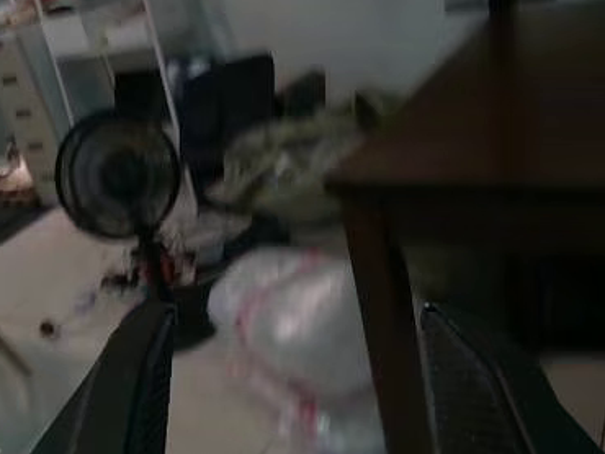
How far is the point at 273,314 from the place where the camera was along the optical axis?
44.65 inches

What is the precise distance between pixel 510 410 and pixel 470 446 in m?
0.013

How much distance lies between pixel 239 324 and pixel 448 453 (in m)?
1.116

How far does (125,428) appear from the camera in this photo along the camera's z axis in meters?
0.075

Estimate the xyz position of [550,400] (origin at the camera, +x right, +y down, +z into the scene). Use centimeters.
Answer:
(3.0, 2.1, 8.4)

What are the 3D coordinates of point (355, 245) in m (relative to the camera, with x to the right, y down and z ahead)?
(0.044, 0.017, 0.583)

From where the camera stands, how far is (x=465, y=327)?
9.9cm

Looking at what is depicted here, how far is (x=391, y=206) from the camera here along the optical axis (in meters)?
0.543

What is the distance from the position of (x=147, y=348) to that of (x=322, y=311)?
1.009 metres

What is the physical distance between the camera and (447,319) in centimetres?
10.3

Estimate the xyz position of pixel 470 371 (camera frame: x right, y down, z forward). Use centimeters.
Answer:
(2.2, 2.0, 9.3)

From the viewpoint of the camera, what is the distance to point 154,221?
1.439 metres

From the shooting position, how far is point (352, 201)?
0.563m

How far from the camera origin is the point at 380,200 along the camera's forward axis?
545 mm

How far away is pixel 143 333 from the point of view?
93mm
